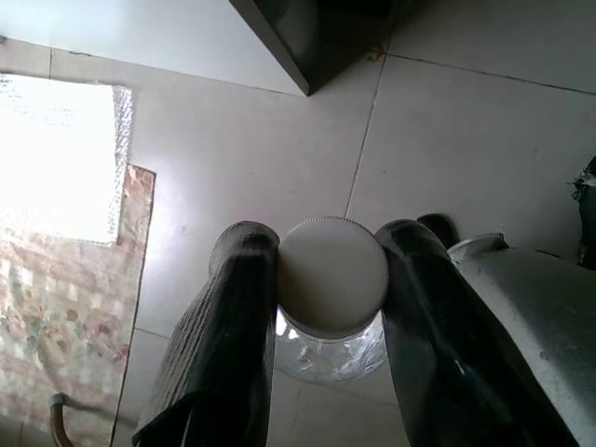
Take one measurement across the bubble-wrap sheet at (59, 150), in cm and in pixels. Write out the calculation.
Actual size ≈ 29.0 cm
Endpoints: (50, 234), (67, 82)
Size in the image = sqrt((67 - 50)^2 + (234 - 82)^2) = 153 px
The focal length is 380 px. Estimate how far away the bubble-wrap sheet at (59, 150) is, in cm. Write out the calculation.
Depth = focal length * actual size / size in the image = 380 * 29.0 / 153 = 72.0 cm
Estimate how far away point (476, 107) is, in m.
0.57
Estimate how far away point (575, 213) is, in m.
0.57
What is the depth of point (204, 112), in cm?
64.2
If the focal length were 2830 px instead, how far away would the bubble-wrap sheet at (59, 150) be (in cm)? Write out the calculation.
Depth = focal length * actual size / size in the image = 2830 * 29.0 / 153 = 536.4 cm
